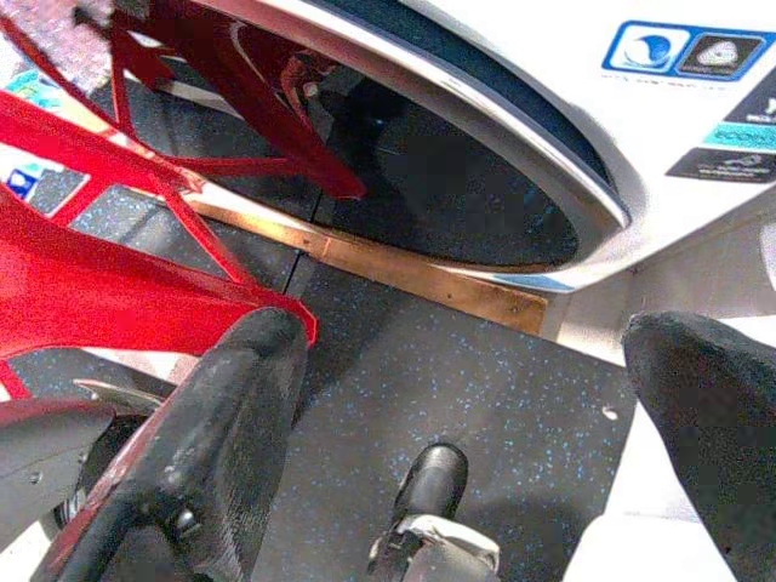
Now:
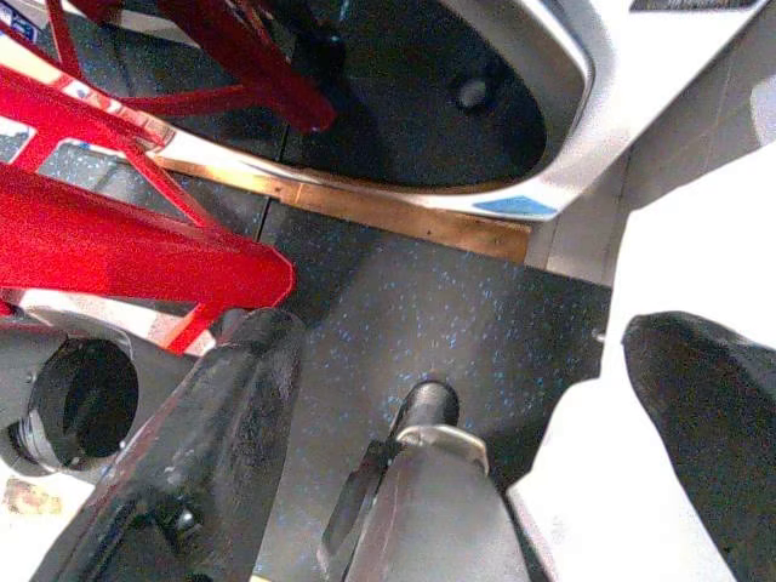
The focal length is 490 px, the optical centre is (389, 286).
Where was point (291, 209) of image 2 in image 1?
[319, 264]
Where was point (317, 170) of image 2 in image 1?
[346, 232]
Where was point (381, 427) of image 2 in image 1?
[390, 485]
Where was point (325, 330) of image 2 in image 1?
[343, 385]
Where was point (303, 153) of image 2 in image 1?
[334, 216]
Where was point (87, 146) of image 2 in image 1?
[132, 188]
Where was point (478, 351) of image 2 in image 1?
[490, 418]
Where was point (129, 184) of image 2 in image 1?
[166, 227]
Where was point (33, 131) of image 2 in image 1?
[87, 177]
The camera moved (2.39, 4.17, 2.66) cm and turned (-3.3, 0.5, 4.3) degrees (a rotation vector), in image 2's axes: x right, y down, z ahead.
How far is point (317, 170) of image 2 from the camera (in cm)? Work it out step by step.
In image 1: (346, 232)
Lens distortion: small
Without the rotation = (346, 232) rotated by (3.3, -0.5, -4.3) degrees = (336, 207)
Parallax in y = 207 − 170 = 37 px
Pixels from centre = 207 − 286 = -79 px
Depth = (focal length × move down − pixels from centre × move ahead) / parallax = (490 × 4.17 − (-79) × 2.66) / 37 = (2043.3 − (-210.14)) / 37 = 2253.44 / 37 = 60.9 cm
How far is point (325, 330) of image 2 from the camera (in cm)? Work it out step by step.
In image 1: (343, 385)
Lens distortion: small
Without the rotation = (343, 385) rotated by (3.3, -0.5, -4.3) degrees = (346, 359)
Parallax in y = 359 − 330 = 29 px
Pixels from centre = 359 − 286 = 73 px
Depth = (focal length × move down − pixels from centre × move ahead) / parallax = (490 × 4.17 − 73 × 2.66) / 29 = (2043.3 − 194.18) / 29 = 1849.12 / 29 = 63.8 cm
